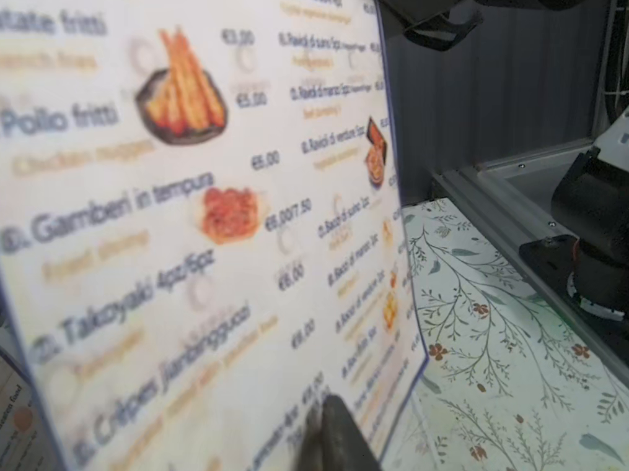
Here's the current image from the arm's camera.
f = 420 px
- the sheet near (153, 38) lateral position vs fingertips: left 18 mm
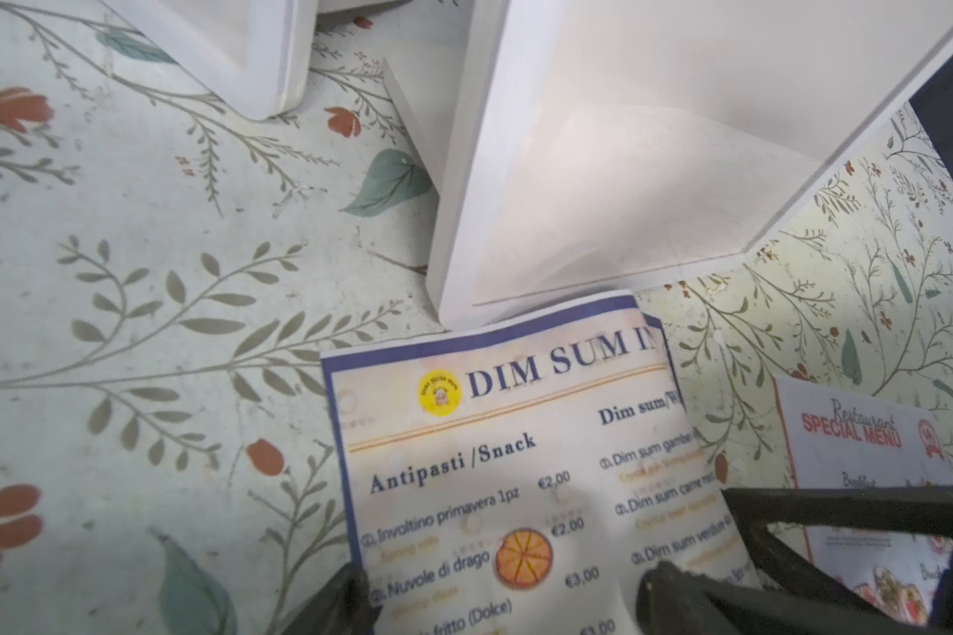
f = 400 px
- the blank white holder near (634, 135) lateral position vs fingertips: right 31 mm
